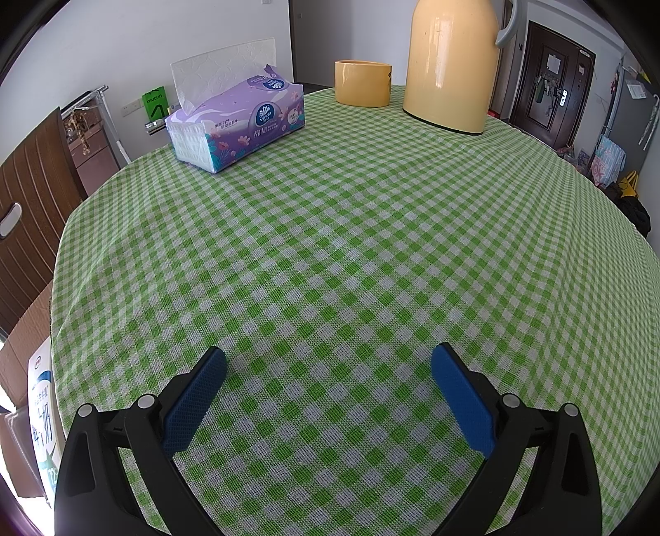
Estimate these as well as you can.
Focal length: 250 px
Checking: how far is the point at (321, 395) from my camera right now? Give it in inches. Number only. 4.1
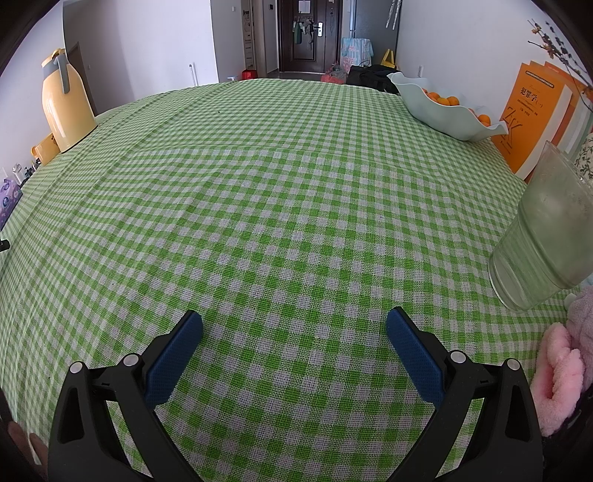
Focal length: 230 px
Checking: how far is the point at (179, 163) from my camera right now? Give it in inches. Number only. 8.1
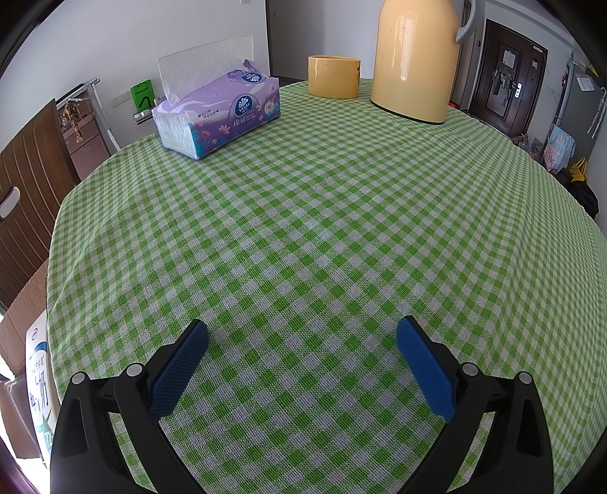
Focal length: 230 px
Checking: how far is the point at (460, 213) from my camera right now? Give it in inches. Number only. 6.4
